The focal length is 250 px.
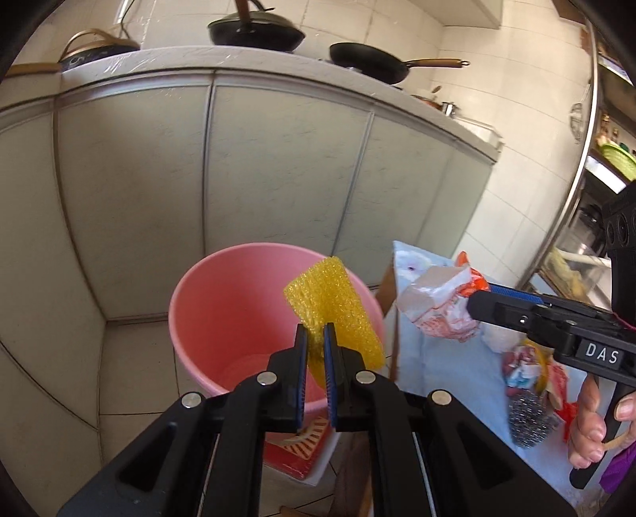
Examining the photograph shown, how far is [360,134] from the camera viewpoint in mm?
562

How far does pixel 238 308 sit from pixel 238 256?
0.083 metres

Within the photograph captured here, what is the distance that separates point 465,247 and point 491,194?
31.3cm

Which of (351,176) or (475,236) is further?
(475,236)

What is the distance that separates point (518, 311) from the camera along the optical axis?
0.330 ft

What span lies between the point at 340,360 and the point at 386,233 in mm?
807

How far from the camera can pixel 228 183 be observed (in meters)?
0.515

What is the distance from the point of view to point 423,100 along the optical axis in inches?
37.64

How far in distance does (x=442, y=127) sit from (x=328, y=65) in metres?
0.439

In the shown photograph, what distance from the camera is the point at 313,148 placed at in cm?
54.5

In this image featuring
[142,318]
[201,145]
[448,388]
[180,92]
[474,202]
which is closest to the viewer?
[448,388]

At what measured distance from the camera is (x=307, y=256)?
32.9 cm

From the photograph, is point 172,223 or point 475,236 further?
point 475,236

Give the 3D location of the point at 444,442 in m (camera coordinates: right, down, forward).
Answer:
(0.034, 0.046, 0.046)

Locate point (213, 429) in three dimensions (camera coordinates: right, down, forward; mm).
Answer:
(-35, 53, 64)

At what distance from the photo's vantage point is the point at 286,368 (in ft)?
0.291

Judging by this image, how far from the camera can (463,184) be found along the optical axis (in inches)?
33.48

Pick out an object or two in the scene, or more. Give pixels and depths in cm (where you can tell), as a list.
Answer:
- yellow foam net (334,302)
- pink bucket (222,302): 30.8 cm
